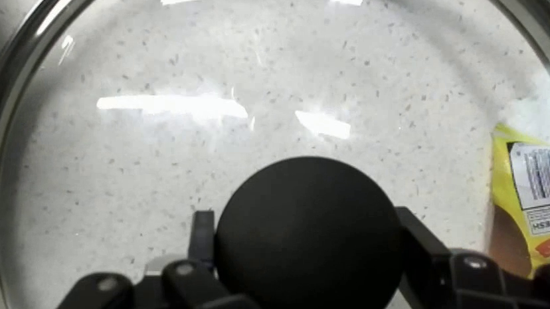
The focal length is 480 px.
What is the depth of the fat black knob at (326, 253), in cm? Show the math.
Physical size: about 5.6 cm
Opposite edges: (239, 187), (388, 301)
Apparent size = sqrt((388 - 239)^2 + (301 - 187)^2) = 188 px
Distance from the camera = focal length * physical size / apparent size = 480 * 5.6 / 188 = 14.3 cm
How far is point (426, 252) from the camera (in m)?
0.135
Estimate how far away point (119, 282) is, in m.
0.117
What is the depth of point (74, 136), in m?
0.238
